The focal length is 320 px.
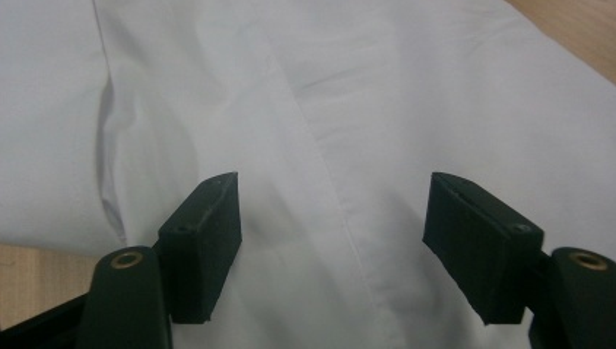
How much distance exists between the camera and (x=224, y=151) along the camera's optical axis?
0.477 ft

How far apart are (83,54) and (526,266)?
0.759ft

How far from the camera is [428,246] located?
0.100 m

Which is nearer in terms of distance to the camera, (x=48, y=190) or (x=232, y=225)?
(x=232, y=225)

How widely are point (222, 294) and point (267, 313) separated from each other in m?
0.017

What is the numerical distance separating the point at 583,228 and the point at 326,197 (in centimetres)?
9.9

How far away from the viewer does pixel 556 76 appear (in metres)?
0.162

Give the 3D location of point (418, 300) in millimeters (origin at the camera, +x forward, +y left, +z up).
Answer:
(110, -38, -44)

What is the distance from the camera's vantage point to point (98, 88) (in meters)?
0.166

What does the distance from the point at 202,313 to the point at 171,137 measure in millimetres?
102

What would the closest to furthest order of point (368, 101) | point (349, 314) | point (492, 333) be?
point (492, 333) → point (349, 314) → point (368, 101)

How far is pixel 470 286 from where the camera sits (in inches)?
2.96

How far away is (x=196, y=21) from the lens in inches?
7.67

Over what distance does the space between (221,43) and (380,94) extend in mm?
97

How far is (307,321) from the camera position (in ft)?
0.356

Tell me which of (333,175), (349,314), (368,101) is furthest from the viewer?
(368,101)

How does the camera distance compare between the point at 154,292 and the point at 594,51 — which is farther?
the point at 594,51

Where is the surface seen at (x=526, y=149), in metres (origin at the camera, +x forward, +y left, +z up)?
(0.139, -0.096, 0.011)

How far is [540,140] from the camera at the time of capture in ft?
0.461

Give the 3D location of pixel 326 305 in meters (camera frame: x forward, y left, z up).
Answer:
(0.111, -0.006, -0.046)

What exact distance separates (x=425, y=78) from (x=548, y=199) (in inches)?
3.01

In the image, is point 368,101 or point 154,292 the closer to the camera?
point 154,292

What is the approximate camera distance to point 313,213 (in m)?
0.126
